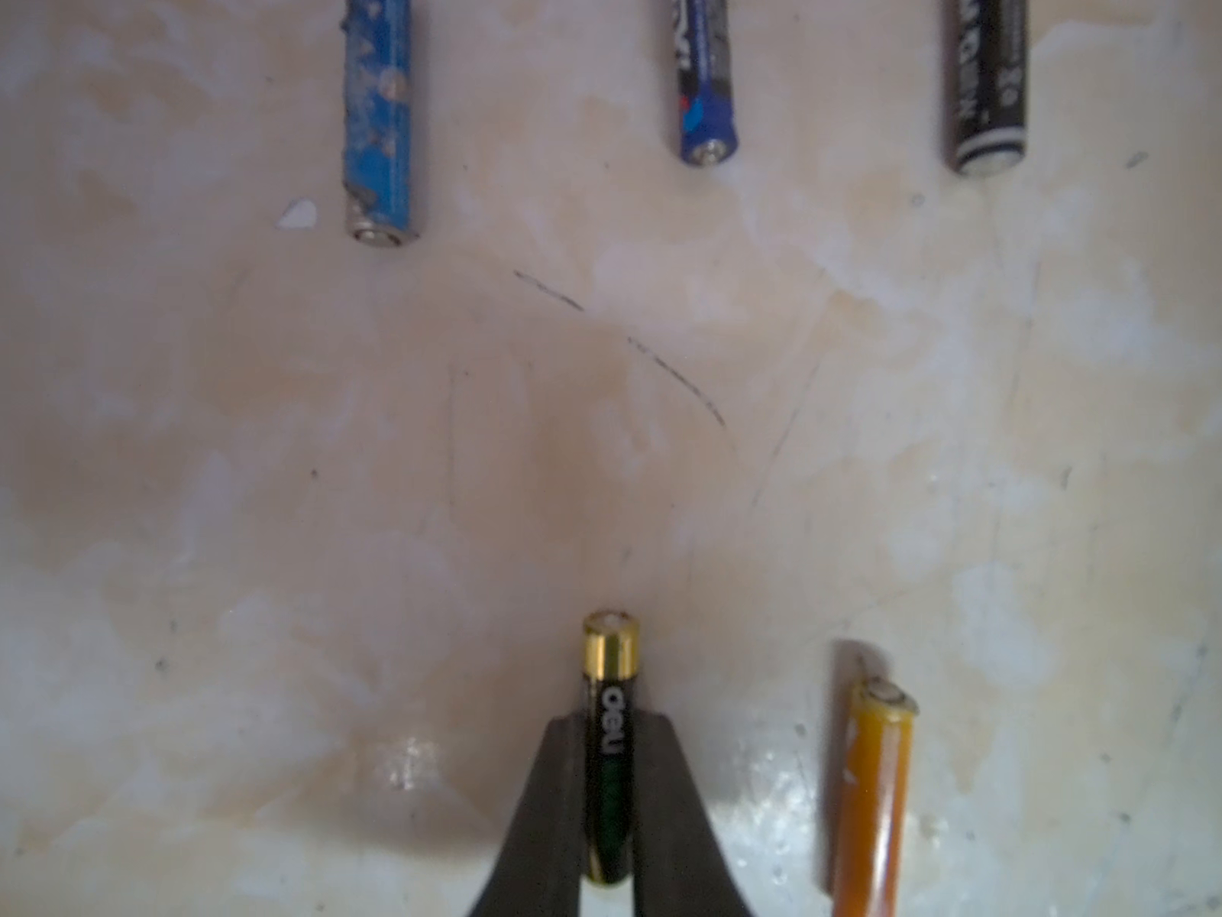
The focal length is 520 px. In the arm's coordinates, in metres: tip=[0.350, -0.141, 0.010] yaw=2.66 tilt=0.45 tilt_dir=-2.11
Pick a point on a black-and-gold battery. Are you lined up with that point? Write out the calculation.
Black-and-gold battery: pixel (610, 660)
Spot straight below the gripper: (605, 744)
Offset right in the picture ≈ 0.001 m
Offset up in the picture ≈ 0.016 m
Picture right, in the arm's axes = (cos(yaw), sin(yaw)) = (cos(2.66), sin(2.66)) = (-0.886, 0.463)
Picture up, in the arm's axes = (-sin(yaw), cos(yaw)) = (-0.463, -0.886)
Move = offset right × picture right + offset up × picture up = 0.001 × (-0.886, 0.463) + 0.016 × (-0.463, -0.886) = (-0.008, -0.014) m
New position = tip + move = (0.350, -0.141) + (-0.008, -0.014) = (0.342, -0.155) m
Distance to move = √((-0.008)² + (-0.014)²) = 0.016 m
Lined up (within 0.02 m)? 0.016 < 0.02, so yes
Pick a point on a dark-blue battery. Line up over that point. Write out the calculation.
Dark-blue battery: pixel (706, 96)
Spot straight below the gripper: (605, 744)
Offset right in the picture ≈ 0.016 m
Offset up in the picture ≈ 0.107 m
Picture right, in the arm's axes = (cos(yaw), sin(yaw)) = (cos(2.66), sin(2.66)) = (-0.886, 0.463)
Picture up, in the arm's axes = (-sin(yaw), cos(yaw)) = (-0.463, -0.886)
Move = offset right × picture right + offset up × picture up = 0.016 × (-0.886, 0.463) + 0.107 × (-0.463, -0.886) = (-0.064, -0.087) m
New position = tip + move = (0.350, -0.141) + (-0.064, -0.087) = (0.286, -0.228) m
Distance to move = √((-0.064)² + (-0.087)²) = 0.108 m
Lined up before the move (within 0.02 m)? 0.108 ≥ 0.02, so no
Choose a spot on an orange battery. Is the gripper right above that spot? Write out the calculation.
Orange battery: pixel (875, 794)
Spot straight below the gripper: (605, 744)
Offset right in the picture ≈ 0.048 m
Offset up in the picture ≈ -0.007 m
Picture right, in the arm's axes = (cos(yaw), sin(yaw)) = (cos(2.66), sin(2.66)) = (-0.886, 0.463)
Picture up, in the arm's axes = (-sin(yaw), cos(yaw)) = (-0.463, -0.886)
Move = offset right × picture right + offset up × picture up = 0.048 × (-0.886, 0.463) + (-0.007) × (-0.463, -0.886) = (-0.039, 0.028) m
New position = tip + move = (0.350, -0.141) + (-0.039, 0.028) = (0.311, -0.113) m
Distance to move = √((-0.039)² + 0.028²) = 0.048 m
Lined up (within 0.02 m)? 0.048 ≥ 0.02, so no
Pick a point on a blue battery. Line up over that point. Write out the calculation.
Blue battery: pixel (381, 120)
Spot straight below the gripper: (605, 744)
Offset right in the picture ≈ -0.038 m
Offset up in the picture ≈ 0.103 m
Picture right, in the arm's axes = (cos(yaw), sin(yaw)) = (cos(2.66), sin(2.66)) = (-0.886, 0.463)
Picture up, in the arm's axes = (-sin(yaw), cos(yaw)) = (-0.463, -0.886)
Move = offset right × picture right + offset up × picture up = -0.038 × (-0.886, 0.463) + 0.103 × (-0.463, -0.886) = (-0.014, -0.109) m
New position = tip + move = (0.350, -0.141) + (-0.014, -0.109) = (0.336, -0.250) m
Distance to move = √((-0.014)² + (-0.109)²) = 0.110 m
Lined up before the move (within 0.02 m)? 0.110 ≥ 0.02, so no
